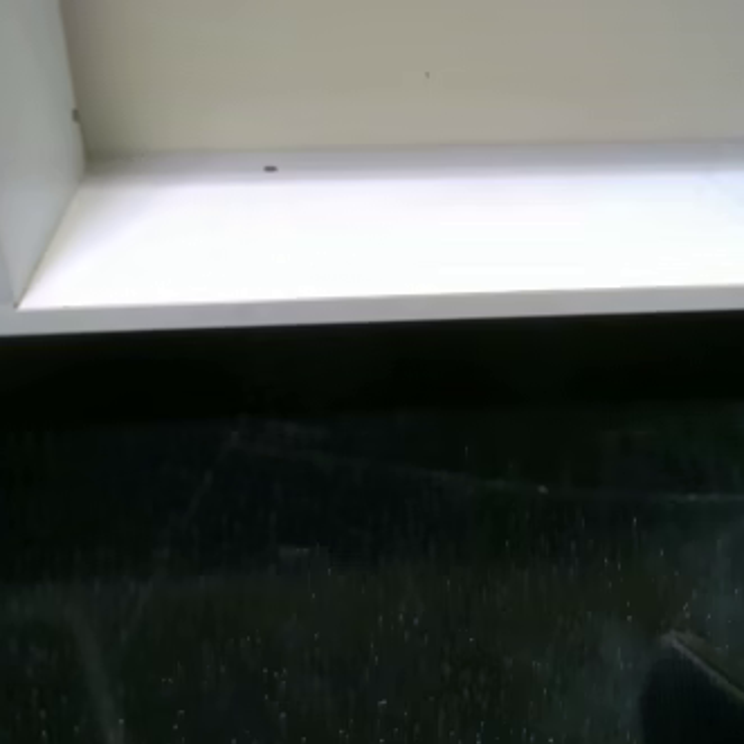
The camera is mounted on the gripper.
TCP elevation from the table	15 centimetres.
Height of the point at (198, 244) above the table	9 centimetres.
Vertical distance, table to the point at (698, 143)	9 centimetres.
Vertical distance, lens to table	23 centimetres.
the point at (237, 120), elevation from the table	11 centimetres.
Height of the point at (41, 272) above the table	9 centimetres.
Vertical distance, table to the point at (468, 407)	0 centimetres.
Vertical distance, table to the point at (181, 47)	15 centimetres.
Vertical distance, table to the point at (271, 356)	0 centimetres.
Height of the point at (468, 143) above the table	9 centimetres.
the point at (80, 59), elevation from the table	15 centimetres.
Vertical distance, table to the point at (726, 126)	10 centimetres.
